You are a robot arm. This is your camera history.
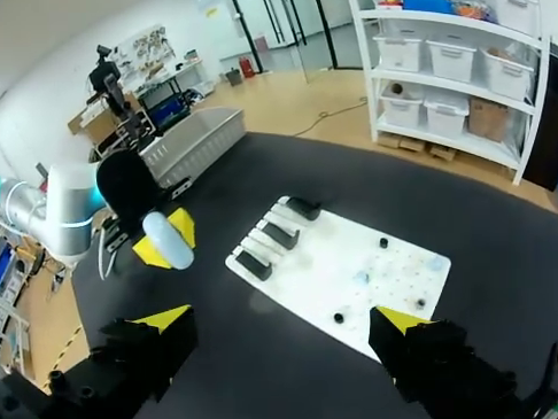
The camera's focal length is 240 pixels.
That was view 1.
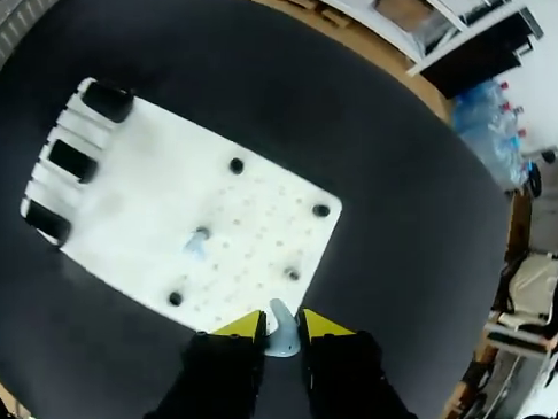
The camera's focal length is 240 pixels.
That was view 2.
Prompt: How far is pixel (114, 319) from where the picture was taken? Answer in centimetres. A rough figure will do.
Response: roughly 17 centimeters

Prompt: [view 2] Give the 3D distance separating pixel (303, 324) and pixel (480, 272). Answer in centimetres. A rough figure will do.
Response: roughly 35 centimeters

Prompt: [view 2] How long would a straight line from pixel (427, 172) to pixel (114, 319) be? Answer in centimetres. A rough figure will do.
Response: roughly 37 centimeters

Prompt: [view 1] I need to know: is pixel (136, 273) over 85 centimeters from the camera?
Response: no

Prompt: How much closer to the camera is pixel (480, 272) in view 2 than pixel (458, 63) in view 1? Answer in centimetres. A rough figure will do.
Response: 60 centimeters

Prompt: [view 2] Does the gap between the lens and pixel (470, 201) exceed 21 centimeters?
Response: yes

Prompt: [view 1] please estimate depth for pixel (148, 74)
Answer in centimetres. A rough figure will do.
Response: roughly 326 centimeters

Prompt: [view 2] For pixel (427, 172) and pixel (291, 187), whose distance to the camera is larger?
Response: pixel (427, 172)

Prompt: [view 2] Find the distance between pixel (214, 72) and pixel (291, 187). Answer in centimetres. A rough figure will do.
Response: roughly 14 centimeters

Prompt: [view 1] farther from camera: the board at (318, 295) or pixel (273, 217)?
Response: pixel (273, 217)

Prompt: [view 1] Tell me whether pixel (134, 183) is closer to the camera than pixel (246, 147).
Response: yes

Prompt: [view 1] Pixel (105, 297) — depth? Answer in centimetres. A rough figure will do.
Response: roughly 41 centimeters

